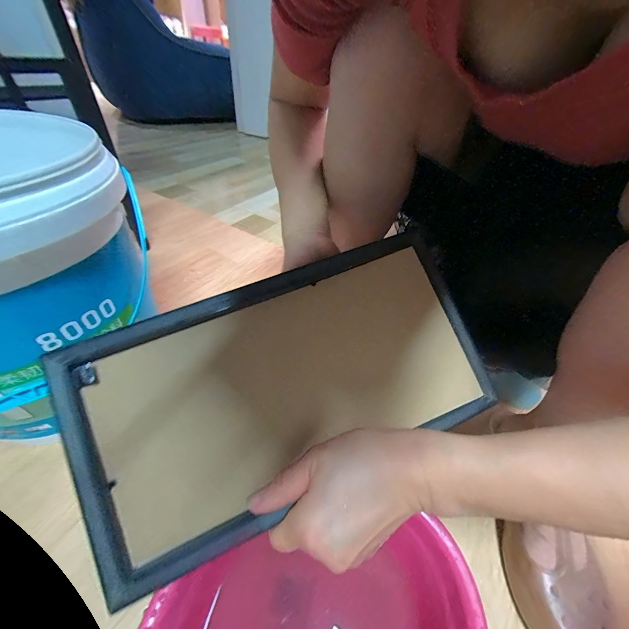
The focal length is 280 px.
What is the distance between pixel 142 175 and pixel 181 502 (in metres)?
1.223

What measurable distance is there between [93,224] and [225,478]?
0.900 feet

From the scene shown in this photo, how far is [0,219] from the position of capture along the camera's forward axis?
0.218 meters

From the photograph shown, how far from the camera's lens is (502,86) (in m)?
0.182

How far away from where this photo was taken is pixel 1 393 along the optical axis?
301 millimetres

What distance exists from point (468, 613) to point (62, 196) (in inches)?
20.36

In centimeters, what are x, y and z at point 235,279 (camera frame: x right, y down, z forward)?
(-19.3, -8.6, 68.1)

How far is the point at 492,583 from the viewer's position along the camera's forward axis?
0.328 meters

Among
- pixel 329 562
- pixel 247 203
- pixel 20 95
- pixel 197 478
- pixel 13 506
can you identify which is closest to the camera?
pixel 329 562

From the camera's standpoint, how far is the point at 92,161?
0.928ft

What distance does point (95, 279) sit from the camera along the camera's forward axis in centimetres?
31.6

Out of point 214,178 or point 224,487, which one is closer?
point 224,487

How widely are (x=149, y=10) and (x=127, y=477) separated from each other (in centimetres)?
220.5

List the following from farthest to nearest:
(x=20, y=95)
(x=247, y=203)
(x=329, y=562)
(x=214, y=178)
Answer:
(x=214, y=178) → (x=247, y=203) → (x=20, y=95) → (x=329, y=562)

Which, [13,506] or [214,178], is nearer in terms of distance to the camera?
[13,506]

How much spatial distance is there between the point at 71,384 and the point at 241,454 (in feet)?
0.442

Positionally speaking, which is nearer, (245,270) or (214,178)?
(245,270)

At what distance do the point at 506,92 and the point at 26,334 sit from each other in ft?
1.490

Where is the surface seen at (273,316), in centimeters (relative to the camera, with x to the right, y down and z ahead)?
(-3.5, 0.1, 24.3)

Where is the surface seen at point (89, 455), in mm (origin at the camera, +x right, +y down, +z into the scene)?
(-162, 102, 202)

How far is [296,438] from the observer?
0.226 m

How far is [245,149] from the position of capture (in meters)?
1.319

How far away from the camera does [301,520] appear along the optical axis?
18.0 cm
